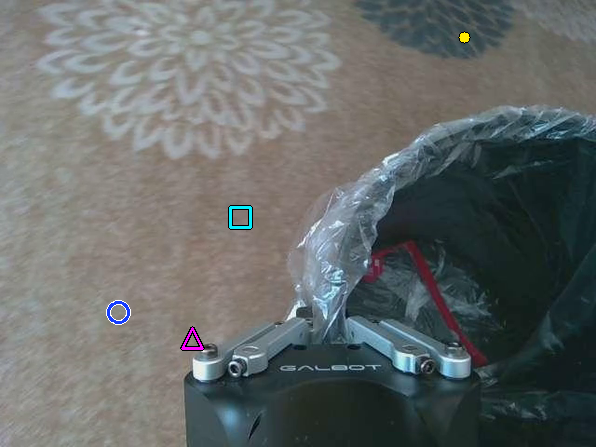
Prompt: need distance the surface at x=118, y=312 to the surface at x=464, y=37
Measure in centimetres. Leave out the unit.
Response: 75.2

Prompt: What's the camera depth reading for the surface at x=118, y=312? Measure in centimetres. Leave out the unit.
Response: 42.1

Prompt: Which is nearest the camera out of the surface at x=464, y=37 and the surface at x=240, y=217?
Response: surface at x=240, y=217

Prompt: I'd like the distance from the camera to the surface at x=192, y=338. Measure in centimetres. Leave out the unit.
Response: 42.7

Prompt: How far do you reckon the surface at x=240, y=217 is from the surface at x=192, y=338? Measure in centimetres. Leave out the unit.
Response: 16.3

